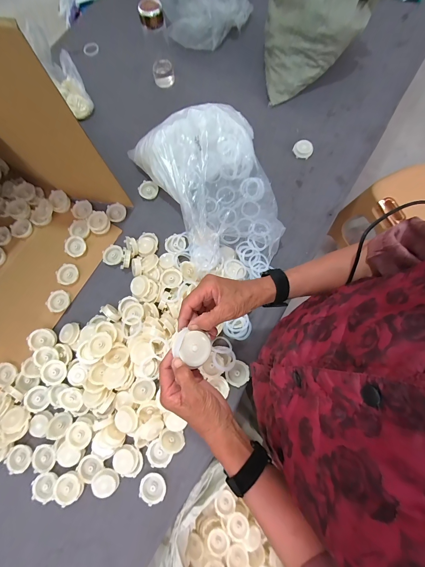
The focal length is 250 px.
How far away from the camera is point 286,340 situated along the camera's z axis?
0.328 meters

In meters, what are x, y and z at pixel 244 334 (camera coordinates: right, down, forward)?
(0.084, 0.131, 0.646)

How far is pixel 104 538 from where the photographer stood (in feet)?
1.813

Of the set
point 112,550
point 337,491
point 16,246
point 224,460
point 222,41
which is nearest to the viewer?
point 337,491

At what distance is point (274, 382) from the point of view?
30.9 cm

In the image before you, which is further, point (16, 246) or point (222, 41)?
point (222, 41)

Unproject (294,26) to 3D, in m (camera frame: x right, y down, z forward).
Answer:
(0.250, -0.780, 0.758)

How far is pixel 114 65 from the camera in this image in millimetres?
814

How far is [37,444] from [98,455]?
0.156 meters

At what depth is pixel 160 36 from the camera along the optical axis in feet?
2.512

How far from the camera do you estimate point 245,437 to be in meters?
0.348

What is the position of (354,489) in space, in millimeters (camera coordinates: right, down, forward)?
(101, 147, 178)

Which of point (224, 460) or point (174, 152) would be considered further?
point (174, 152)

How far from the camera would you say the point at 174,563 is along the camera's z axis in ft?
1.951

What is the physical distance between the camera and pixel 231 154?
0.716 m

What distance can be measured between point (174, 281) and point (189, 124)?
40.3 cm

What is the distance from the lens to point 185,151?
2.107ft

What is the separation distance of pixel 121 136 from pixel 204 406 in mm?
960

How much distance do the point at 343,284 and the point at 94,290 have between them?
0.612 meters

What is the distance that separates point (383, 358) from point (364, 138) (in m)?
0.898

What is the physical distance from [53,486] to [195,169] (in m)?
0.811

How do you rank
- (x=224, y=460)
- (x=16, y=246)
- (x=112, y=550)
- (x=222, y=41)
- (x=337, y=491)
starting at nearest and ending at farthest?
(x=337, y=491)
(x=224, y=460)
(x=112, y=550)
(x=16, y=246)
(x=222, y=41)
